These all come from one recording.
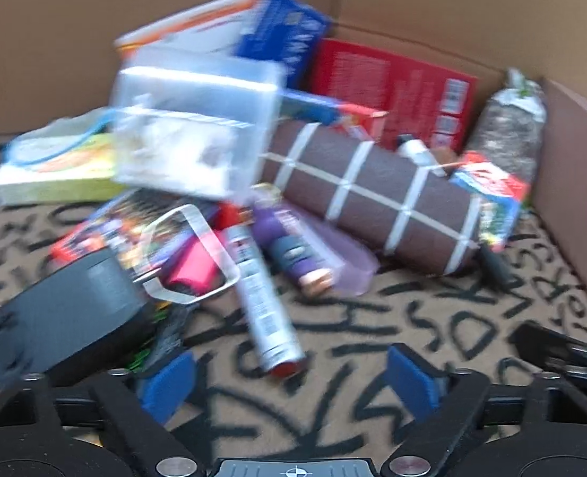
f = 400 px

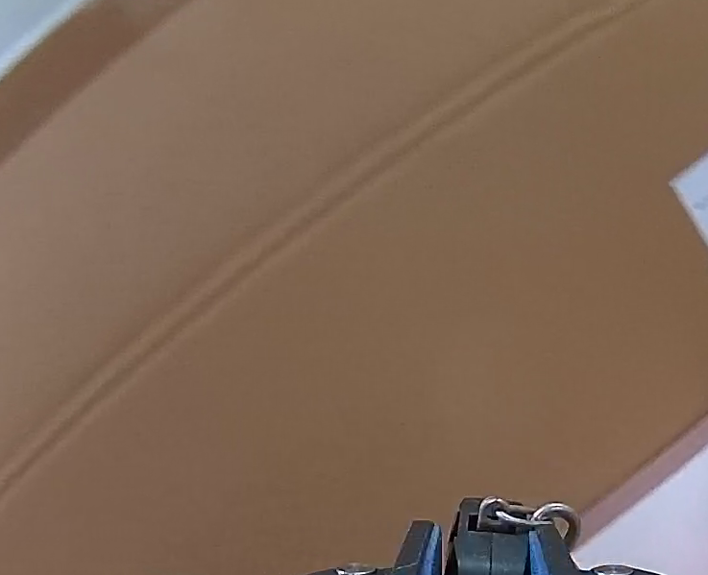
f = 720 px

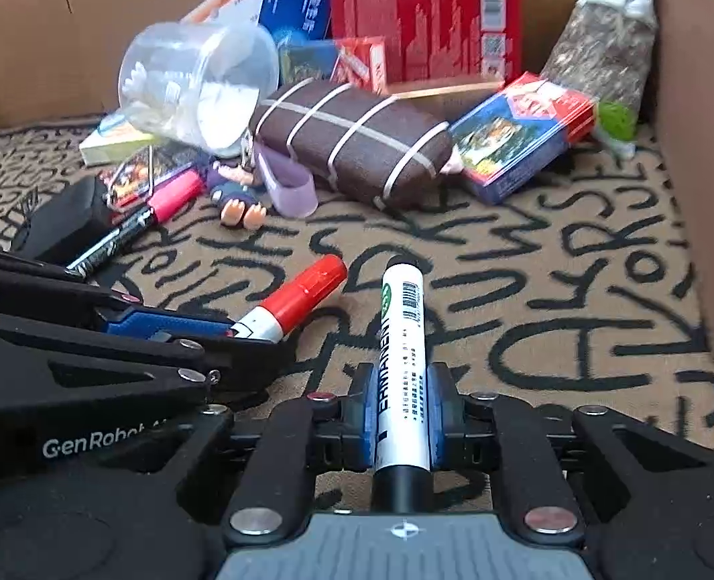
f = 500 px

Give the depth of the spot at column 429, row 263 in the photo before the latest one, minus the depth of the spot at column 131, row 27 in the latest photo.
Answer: -7.5 centimeters
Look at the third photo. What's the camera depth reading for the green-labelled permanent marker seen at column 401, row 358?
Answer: About 14.1 centimeters
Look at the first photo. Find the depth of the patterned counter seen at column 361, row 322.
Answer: About 21.0 centimeters
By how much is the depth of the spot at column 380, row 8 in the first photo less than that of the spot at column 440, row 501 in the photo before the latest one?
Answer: 6.3 centimeters
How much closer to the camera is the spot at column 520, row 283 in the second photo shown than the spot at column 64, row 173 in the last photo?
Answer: 6.0 centimeters
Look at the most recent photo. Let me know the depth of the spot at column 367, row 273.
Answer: About 23.5 centimeters
